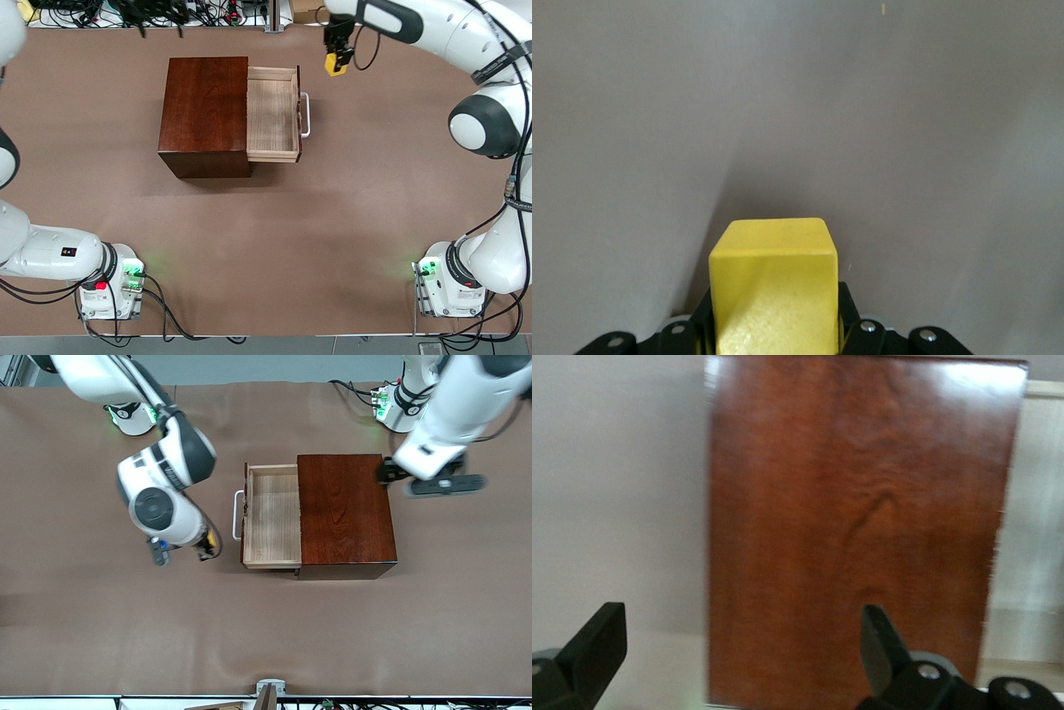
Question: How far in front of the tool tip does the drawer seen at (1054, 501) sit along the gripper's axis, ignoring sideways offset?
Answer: about 26 cm

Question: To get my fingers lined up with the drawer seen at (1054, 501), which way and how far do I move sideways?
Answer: right 32 cm

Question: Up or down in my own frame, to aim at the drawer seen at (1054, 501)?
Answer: up

